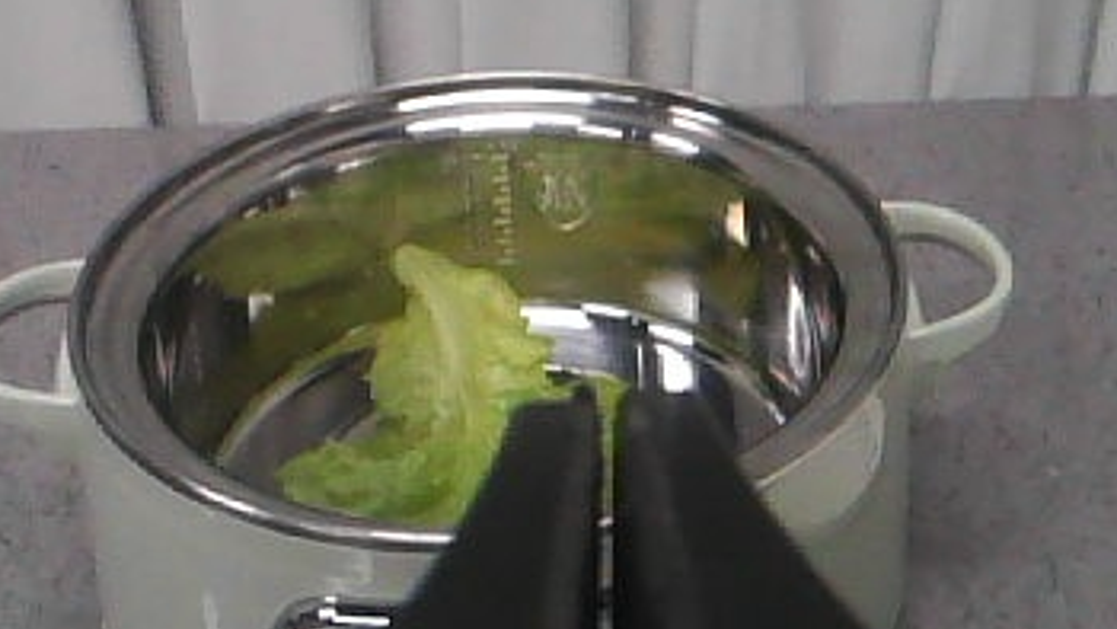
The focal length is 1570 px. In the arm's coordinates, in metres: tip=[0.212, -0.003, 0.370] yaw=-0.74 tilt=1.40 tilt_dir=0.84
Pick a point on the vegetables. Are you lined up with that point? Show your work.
Vegetables: pixel (429, 375)
Spot straight below the gripper: below the image
Offset right in the image ≈ -0.050 m
Offset up in the image ≈ 0.300 m
Image right, in the arm's axes = (cos(yaw), sin(yaw)) = (cos(-0.74), sin(-0.74)) = (0.738, -0.674)
Image up, in the arm's axes = (-sin(yaw), cos(yaw)) = (0.674, 0.738)
Move = offset right × image right + offset up × image up = -0.050 × (0.738, -0.674) + 0.300 × (0.674, 0.738) = (0.165, 0.255) m
New position = tip + move = (0.212, -0.003) + (0.165, 0.255) = (0.377, 0.252) m
Length of the move = √(0.165² + 0.255²) = 0.304 m
Lined up (within 0.02 m)? 0.304 ≥ 0.02, so no
